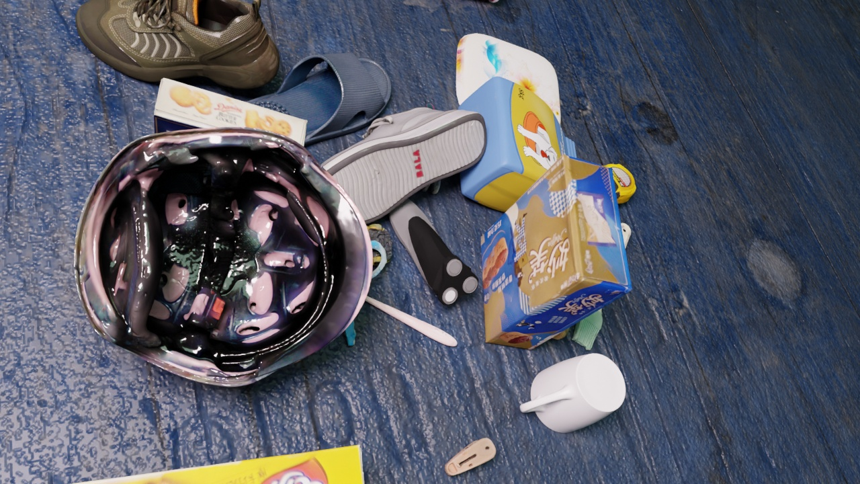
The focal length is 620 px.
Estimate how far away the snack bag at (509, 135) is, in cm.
87.9
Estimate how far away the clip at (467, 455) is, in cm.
68.2
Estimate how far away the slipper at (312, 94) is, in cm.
78.4
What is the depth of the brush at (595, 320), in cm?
86.8
